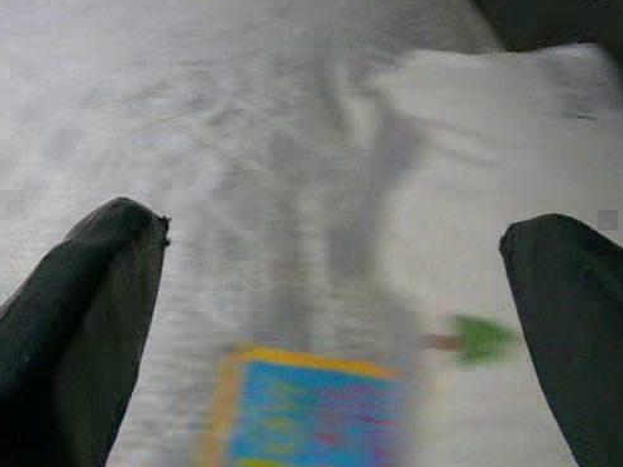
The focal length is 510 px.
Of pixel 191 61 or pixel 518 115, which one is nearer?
pixel 518 115

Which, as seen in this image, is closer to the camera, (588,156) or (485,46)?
(588,156)

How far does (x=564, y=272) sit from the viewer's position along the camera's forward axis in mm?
85

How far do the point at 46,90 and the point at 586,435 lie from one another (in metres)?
0.909

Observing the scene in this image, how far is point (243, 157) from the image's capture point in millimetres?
712

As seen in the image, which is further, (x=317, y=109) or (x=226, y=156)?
(x=317, y=109)

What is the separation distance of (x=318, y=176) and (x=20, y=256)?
0.372 metres

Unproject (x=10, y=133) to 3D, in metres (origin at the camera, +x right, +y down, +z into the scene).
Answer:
(-0.435, -0.144, 0.722)

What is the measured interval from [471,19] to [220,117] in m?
0.602

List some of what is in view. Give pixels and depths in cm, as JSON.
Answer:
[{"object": "book", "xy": [307, 438], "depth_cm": 44.1}]

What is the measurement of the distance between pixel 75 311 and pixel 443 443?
0.337m

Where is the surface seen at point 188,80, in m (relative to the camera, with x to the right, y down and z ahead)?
(-0.209, -0.260, 0.856)

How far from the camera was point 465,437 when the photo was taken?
0.347 m

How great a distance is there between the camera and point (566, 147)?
46.6 centimetres

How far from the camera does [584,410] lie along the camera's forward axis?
0.082m

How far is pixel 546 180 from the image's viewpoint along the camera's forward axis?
43.8 centimetres

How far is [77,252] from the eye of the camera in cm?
7.3

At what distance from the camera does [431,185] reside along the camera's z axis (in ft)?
1.550
